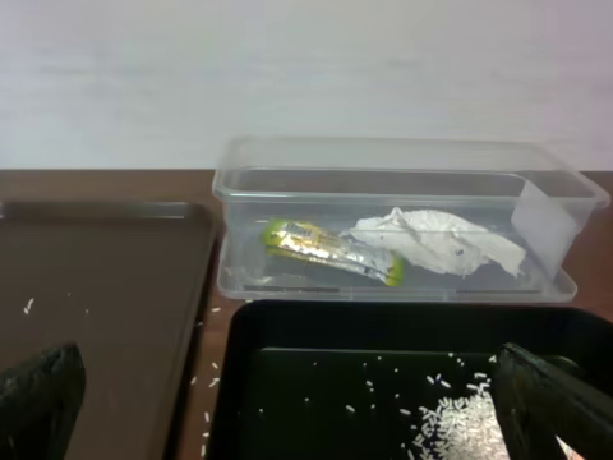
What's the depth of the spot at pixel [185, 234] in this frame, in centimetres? 45.0cm or so.
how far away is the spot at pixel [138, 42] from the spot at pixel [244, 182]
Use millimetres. About 255mm.
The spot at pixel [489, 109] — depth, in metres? I'd say 0.595m.
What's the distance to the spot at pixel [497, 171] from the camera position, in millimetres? The spot at pixel [497, 171] sits about 460mm away.
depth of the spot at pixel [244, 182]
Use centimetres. Approximately 43.3cm.
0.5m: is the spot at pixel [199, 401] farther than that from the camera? no
